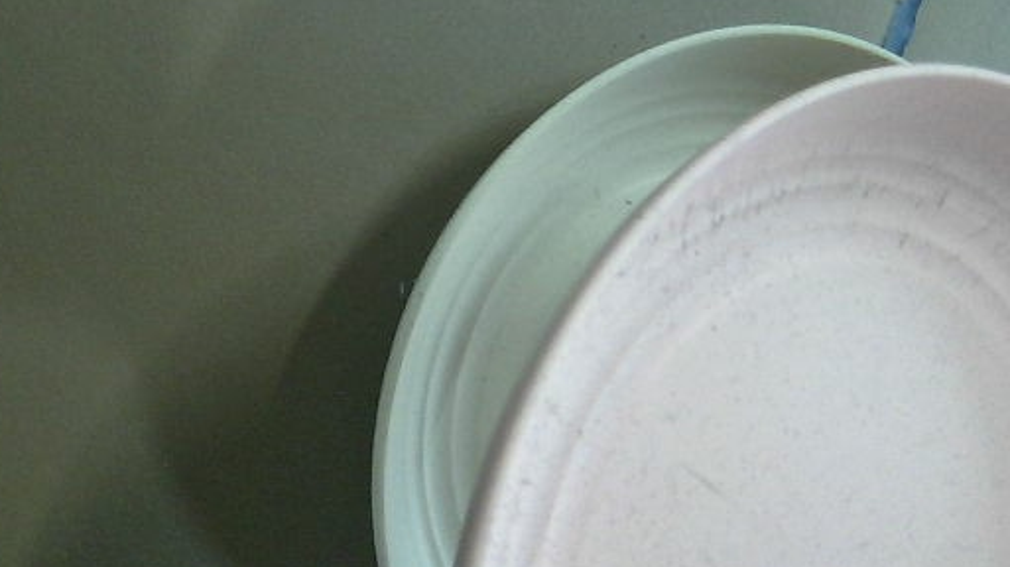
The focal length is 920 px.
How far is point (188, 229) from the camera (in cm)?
22.8
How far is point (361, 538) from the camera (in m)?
0.249
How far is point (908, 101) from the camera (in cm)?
19.3
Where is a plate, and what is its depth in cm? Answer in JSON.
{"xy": [508, 262], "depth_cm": 22.9}
